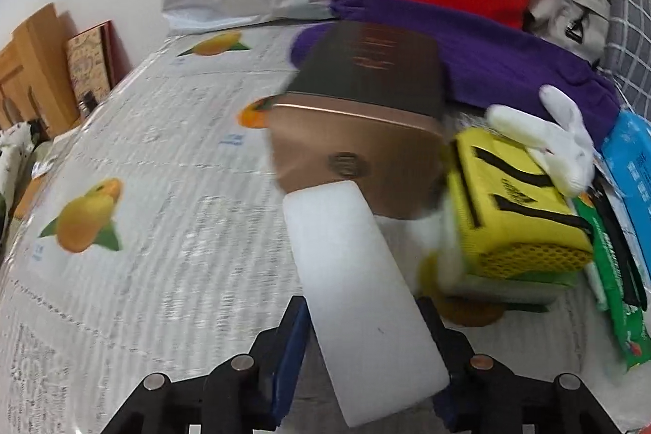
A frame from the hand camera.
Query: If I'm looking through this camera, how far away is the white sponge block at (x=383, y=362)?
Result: 2.9 inches.
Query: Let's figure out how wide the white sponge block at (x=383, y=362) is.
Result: 1.1 inches.
